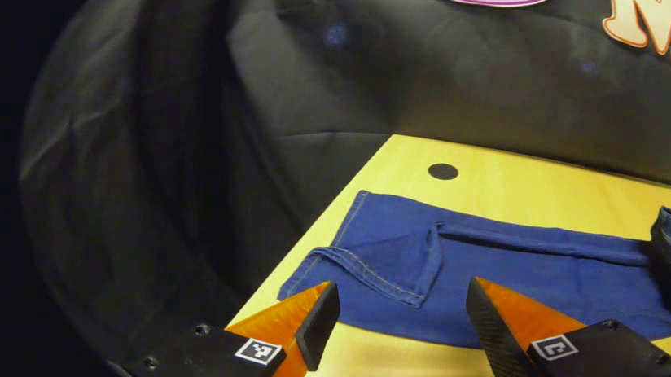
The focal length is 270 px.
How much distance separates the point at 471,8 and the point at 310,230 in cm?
48.2

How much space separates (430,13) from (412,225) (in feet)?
1.350

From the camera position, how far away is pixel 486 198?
356 millimetres

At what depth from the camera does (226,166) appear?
648 millimetres

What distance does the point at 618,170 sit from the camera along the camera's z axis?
30.5cm

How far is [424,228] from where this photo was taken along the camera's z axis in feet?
0.996

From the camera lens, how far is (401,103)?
496 millimetres

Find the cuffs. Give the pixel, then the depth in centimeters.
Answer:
(369, 265), 27.1 centimeters

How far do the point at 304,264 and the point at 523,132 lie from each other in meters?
0.470

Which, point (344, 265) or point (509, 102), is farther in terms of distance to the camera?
point (509, 102)

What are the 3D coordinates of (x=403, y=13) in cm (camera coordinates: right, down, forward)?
(9.9, -36.3, 36.3)

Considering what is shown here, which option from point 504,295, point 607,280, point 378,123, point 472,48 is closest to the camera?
point 504,295

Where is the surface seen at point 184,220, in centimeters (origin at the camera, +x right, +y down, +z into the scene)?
(-36.9, 8.6, 54.7)

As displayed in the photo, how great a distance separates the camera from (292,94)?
58.0 centimetres

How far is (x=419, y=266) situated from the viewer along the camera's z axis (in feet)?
0.851

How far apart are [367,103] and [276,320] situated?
51.7 centimetres

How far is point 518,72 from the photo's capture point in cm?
32.8

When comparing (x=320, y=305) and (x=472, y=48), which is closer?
(x=320, y=305)
